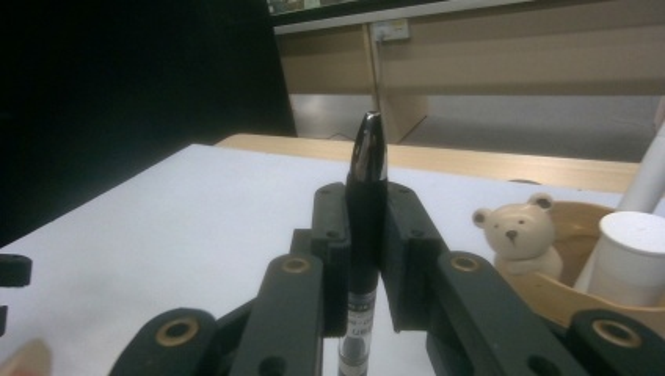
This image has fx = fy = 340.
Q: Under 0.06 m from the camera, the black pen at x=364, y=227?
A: No
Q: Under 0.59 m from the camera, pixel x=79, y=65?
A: No
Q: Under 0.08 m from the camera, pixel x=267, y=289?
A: Yes
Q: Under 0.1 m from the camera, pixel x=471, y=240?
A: No
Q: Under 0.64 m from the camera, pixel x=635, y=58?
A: No
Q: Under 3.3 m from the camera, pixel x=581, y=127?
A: Yes
